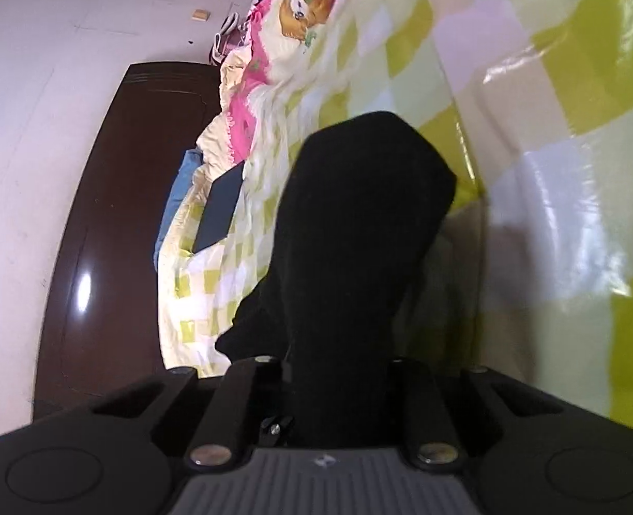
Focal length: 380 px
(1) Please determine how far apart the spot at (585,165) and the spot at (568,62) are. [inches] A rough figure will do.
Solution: 2
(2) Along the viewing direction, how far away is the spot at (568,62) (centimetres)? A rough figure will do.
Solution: 11
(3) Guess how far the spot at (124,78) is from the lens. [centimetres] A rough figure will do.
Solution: 144
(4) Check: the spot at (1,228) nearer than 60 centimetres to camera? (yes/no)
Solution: no
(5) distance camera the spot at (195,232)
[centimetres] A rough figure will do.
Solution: 100
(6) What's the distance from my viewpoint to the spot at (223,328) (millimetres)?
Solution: 712
